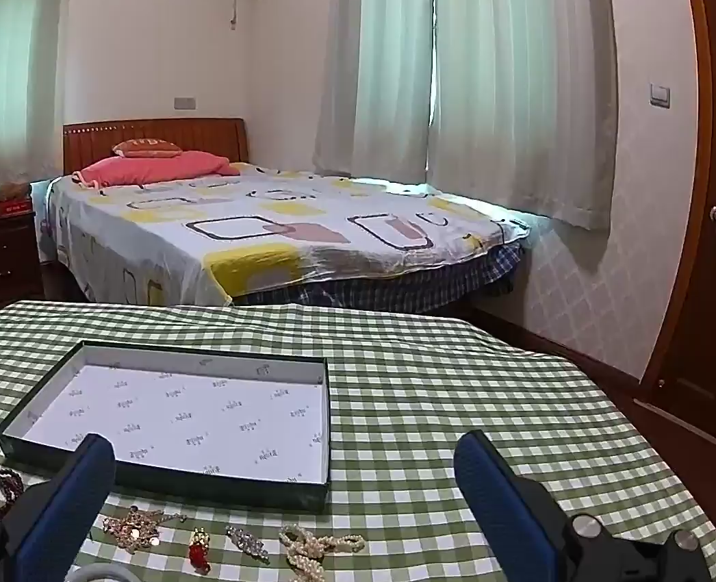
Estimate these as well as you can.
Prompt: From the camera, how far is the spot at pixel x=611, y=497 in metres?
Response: 0.4 meters

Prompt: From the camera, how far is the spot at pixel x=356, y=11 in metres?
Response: 2.0 meters

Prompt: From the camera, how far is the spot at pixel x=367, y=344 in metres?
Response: 0.6 meters

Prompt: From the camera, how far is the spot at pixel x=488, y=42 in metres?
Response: 1.6 meters

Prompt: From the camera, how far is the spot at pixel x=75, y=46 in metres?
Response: 1.9 meters

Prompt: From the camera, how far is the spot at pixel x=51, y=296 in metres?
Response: 1.8 meters

